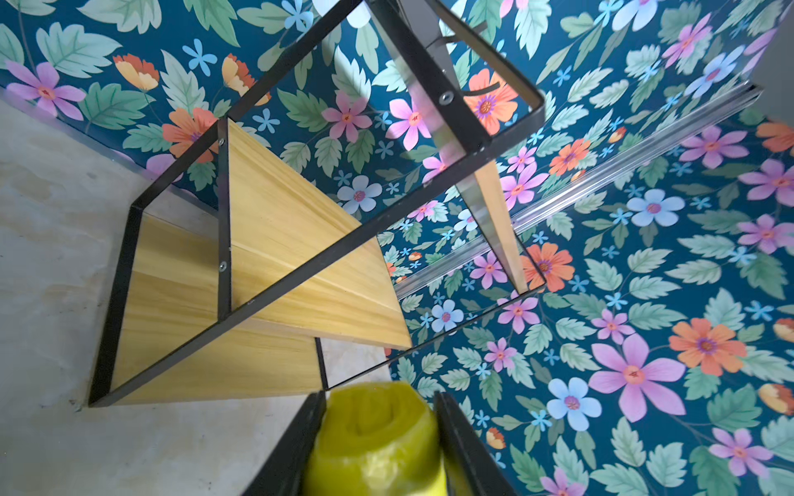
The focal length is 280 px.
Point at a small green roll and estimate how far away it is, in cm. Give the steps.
Location: (376, 453)
Edges: (315, 438), (438, 438)
Apparent size = 438 - 315 = 123 px
Real size ≈ 3.5 cm
Depth = focal length × real size / apparent size = 280 × 3.5 / 123 = 8.0 cm
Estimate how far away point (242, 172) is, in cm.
25.1
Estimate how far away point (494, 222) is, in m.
0.19
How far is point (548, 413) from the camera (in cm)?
57.7
